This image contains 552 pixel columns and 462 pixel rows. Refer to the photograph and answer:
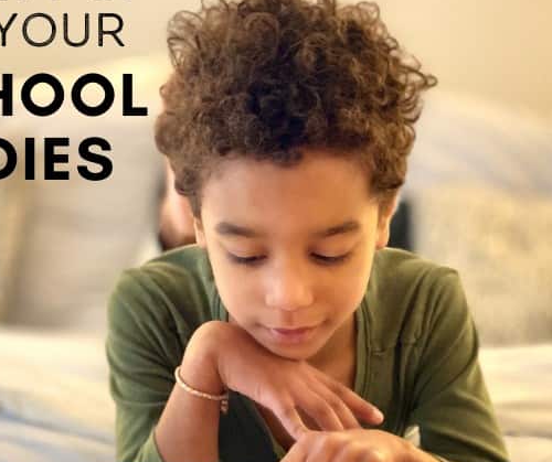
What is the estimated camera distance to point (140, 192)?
1.79m

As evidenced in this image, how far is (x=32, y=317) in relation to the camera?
1789 millimetres

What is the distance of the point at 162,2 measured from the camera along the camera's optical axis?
63.5 inches

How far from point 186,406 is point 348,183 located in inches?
7.1

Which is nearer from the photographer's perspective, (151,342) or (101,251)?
(151,342)

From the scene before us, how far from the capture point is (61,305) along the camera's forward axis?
5.85 ft

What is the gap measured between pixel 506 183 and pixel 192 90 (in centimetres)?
122

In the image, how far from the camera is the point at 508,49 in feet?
7.27

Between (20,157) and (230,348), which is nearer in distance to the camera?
(230,348)

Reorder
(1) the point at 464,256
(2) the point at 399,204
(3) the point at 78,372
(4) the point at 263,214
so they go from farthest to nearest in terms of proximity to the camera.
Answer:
(1) the point at 464,256
(3) the point at 78,372
(2) the point at 399,204
(4) the point at 263,214

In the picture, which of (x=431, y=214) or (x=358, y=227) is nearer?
(x=358, y=227)

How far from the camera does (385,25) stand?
83cm

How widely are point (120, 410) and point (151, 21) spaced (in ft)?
2.48

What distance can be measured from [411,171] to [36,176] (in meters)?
0.55

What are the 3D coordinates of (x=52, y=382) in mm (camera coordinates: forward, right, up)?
(1268, -227, -154)

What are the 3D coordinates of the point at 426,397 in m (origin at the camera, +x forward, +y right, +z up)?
(0.88, 0.10, -0.12)

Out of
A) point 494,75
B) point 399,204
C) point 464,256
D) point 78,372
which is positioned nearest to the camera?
point 399,204

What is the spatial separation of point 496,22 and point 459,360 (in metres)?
1.40

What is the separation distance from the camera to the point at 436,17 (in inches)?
84.3

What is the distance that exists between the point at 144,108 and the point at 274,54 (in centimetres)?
38

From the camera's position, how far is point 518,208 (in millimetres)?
1788

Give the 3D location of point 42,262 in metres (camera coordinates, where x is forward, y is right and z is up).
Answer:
(1.80, -0.34, -0.05)

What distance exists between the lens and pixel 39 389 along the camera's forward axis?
121 cm
